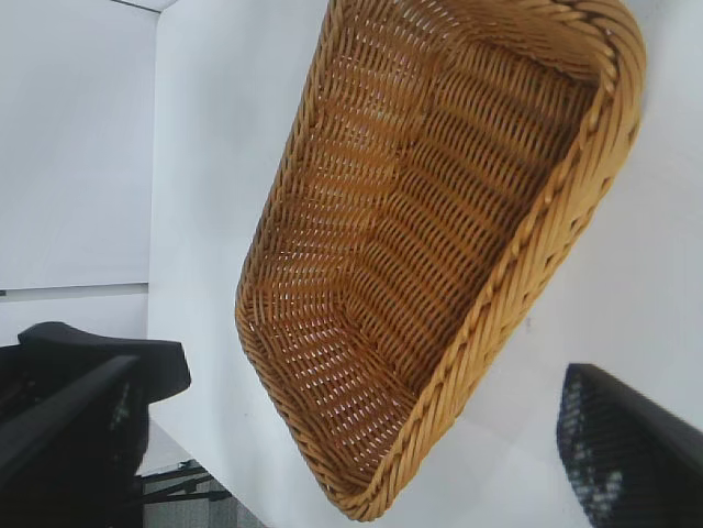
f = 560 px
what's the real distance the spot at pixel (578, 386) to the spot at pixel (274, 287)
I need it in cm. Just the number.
29.6
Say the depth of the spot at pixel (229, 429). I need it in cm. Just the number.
60.0
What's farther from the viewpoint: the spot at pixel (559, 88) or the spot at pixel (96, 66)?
spot at pixel (96, 66)
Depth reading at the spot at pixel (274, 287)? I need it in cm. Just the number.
39.2
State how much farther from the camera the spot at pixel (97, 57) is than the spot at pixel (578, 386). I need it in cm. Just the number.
61.6
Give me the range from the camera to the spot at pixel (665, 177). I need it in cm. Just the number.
26.8
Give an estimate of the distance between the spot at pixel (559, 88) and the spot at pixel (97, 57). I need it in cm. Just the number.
63.3
